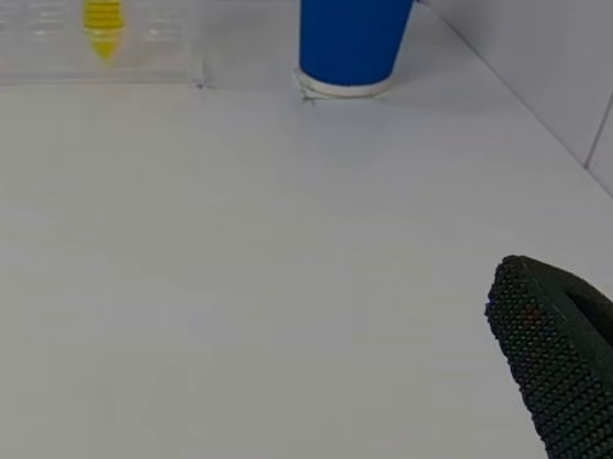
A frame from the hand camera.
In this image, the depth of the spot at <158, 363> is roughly 31.4 cm.
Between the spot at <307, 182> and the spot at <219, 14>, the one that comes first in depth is the spot at <307, 182>.
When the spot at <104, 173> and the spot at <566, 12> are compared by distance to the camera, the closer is the spot at <104, 173>.
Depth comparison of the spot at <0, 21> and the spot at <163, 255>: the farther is the spot at <0, 21>.
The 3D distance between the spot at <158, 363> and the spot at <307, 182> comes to 16.6 cm.
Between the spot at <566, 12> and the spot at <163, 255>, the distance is 28.2 cm.
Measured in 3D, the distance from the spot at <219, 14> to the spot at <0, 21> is 18.6 cm.
